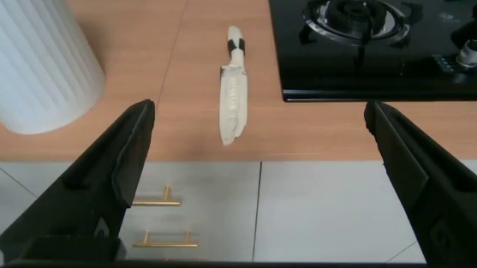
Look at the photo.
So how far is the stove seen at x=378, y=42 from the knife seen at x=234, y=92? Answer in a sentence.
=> The distance of the stove seen at x=378, y=42 from the knife seen at x=234, y=92 is about 280 mm.
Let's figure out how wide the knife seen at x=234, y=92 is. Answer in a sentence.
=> The width across the knife seen at x=234, y=92 works out to 37 mm.
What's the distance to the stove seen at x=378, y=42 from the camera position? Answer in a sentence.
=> The depth at the stove seen at x=378, y=42 is 484 mm.
